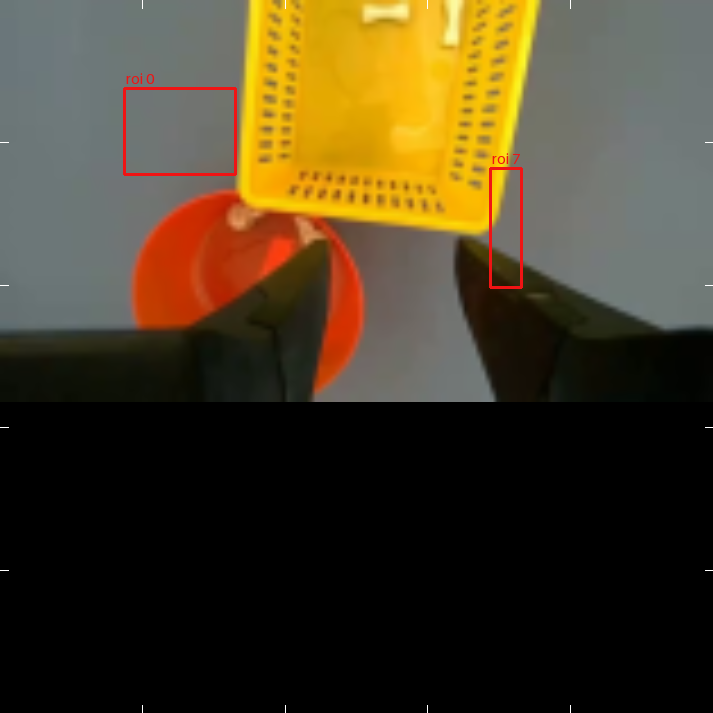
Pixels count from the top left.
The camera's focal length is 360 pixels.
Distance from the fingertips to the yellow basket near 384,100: 11.8 cm.
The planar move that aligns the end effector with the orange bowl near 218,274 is 9.5 cm left and 6.5 cm down.
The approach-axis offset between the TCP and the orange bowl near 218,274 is 9.6 cm.
